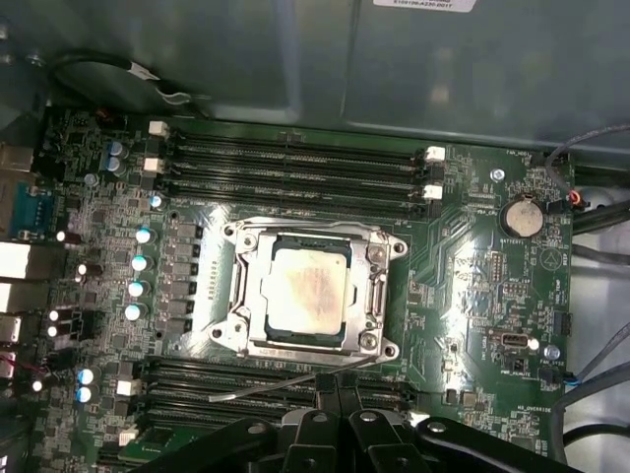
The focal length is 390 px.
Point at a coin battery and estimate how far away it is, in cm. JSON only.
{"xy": [523, 217], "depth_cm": 21.0}
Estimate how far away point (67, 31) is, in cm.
15.3
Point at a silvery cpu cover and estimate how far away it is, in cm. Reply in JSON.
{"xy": [370, 287], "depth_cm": 20.7}
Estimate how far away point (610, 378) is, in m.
0.170
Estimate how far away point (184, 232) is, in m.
0.211
